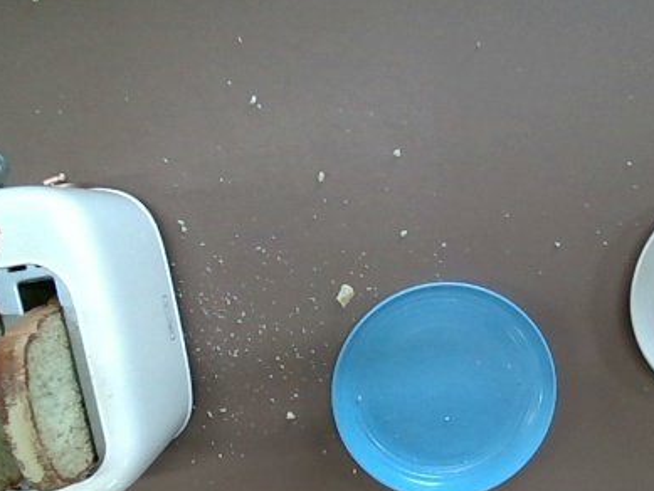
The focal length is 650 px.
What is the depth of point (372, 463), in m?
0.590
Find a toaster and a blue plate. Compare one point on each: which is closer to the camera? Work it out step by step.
Toaster: at (12, 249), depth ≈ 41.8 cm
Blue plate: at (446, 375), depth ≈ 59.1 cm
Depths: 41.8 < 59.1
Closer: toaster
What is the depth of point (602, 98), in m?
0.558
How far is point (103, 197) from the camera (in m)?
0.488
